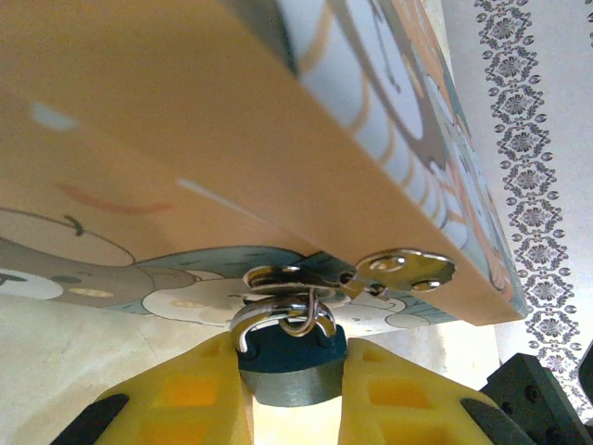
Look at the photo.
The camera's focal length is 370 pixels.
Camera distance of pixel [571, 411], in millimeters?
~142 millimeters
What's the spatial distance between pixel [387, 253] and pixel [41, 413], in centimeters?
~9.3 centimeters
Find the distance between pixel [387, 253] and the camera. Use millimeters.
~56 millimeters
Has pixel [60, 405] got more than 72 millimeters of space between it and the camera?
Yep
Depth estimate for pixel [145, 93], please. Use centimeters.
~3.1 centimeters
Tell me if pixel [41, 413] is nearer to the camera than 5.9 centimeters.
Nope
